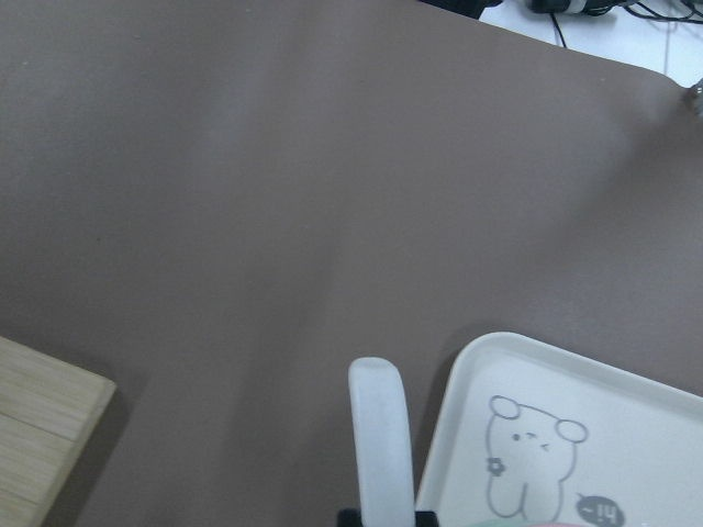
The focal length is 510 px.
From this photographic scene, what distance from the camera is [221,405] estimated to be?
0.286 m

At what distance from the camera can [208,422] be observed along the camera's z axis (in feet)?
0.923

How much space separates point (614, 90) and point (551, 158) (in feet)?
0.314

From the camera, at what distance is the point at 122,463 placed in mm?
268

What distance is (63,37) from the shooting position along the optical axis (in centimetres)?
37.4

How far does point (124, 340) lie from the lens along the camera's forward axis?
0.293 meters

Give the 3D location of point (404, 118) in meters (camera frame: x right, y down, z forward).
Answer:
(0.039, -0.110, 0.378)

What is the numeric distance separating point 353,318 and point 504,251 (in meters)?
0.114

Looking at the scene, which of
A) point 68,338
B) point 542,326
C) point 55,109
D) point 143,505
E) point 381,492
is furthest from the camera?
point 55,109

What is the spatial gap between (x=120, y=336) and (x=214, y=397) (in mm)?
66

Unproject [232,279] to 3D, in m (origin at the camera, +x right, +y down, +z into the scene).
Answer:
(-0.074, 0.008, 0.315)

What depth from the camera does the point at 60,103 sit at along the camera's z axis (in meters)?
0.352

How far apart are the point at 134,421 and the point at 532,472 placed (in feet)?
0.728

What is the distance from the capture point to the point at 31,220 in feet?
1.036

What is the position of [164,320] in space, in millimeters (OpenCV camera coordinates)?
(-111, 32, 301)

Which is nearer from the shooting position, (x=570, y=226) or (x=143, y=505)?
(x=143, y=505)

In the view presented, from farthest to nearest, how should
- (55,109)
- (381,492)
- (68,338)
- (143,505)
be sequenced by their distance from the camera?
(55,109) > (68,338) > (143,505) > (381,492)

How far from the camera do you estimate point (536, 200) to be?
0.361 metres

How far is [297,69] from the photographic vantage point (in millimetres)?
386

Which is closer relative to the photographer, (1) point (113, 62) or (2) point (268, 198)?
(2) point (268, 198)

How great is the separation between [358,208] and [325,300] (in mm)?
70

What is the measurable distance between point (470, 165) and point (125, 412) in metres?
0.273

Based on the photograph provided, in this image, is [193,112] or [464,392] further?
[193,112]
